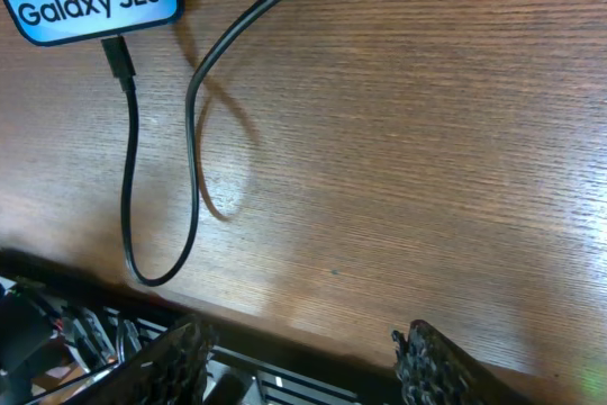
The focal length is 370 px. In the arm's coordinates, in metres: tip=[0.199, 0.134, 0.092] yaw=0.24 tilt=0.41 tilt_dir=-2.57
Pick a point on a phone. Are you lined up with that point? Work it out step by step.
Phone: at (55, 21)
Spot straight below the gripper: (390, 169)
Gap right in the picture ~ -0.152 m
Gap up in the picture ~ 0.062 m
Picture right, in the arm's axes = (cos(yaw), sin(yaw)) = (cos(0.24), sin(0.24)) = (0.971, 0.238)
Picture up, in the arm's axes = (-sin(yaw), cos(yaw)) = (-0.238, 0.971)
Move = gap right * picture right + gap up * picture up = -0.152 * (0.971, 0.238) + 0.062 * (-0.238, 0.971) = (-0.162, 0.024) m
New position = tip + move = (0.199, 0.134) + (-0.162, 0.024) = (0.037, 0.158) m
Distance to move = sqrt((-0.162)**2 + 0.024**2) = 0.164 m
Lined up (within 0.02 m)? 0.164 >= 0.02, so no
